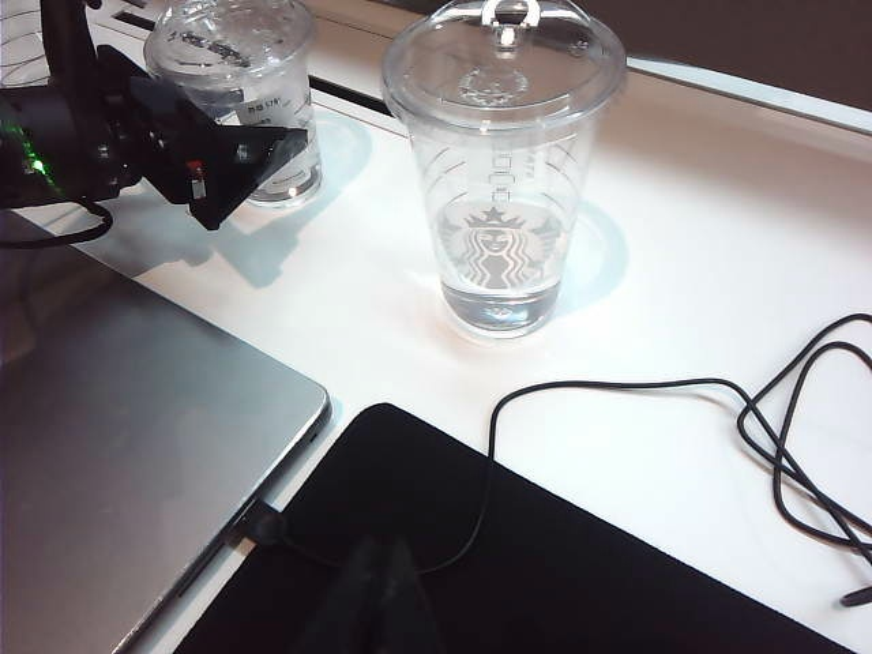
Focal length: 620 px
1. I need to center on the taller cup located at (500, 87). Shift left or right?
Right.
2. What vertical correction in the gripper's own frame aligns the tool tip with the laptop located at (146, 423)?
11.5 centimetres down.
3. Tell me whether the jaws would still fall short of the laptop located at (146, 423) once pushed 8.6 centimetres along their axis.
Yes.
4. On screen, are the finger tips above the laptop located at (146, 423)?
No.
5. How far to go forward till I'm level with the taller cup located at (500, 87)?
18.3 centimetres.
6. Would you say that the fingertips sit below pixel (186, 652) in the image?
No.
